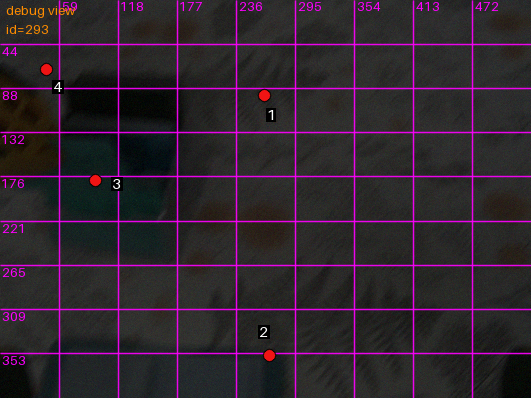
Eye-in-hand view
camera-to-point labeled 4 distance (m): 0.49
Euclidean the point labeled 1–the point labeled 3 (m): 0.18
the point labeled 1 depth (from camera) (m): 0.43
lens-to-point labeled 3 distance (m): 0.32
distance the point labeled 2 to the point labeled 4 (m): 0.38
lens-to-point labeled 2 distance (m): 0.31
